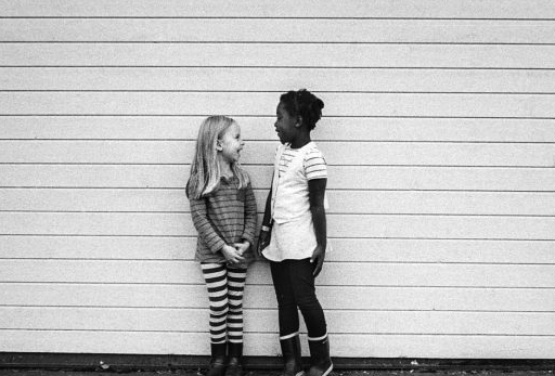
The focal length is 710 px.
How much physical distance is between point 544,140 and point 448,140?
0.65 meters

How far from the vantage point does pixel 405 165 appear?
4.78 metres

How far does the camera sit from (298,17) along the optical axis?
4.86m

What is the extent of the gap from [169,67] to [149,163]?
0.66 metres

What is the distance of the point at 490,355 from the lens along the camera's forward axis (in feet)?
15.4

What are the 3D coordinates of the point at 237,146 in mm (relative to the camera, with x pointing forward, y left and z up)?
(4560, 249, 255)

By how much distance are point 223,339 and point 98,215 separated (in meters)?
1.24

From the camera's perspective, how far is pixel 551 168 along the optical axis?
4717 millimetres

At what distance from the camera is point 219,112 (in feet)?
16.0

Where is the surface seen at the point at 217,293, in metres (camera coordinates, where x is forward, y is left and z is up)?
(4.55, 0.39, -0.68)

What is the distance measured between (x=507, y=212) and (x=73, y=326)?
10.2ft

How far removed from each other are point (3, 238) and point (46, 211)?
352 mm

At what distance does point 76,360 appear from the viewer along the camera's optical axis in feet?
16.1

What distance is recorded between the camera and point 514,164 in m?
4.74

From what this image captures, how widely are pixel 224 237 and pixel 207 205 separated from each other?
0.24 m

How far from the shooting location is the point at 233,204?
454 cm

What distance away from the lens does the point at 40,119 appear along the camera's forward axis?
4.98 metres

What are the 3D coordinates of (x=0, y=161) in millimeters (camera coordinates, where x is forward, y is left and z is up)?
(4989, 1899, 168)
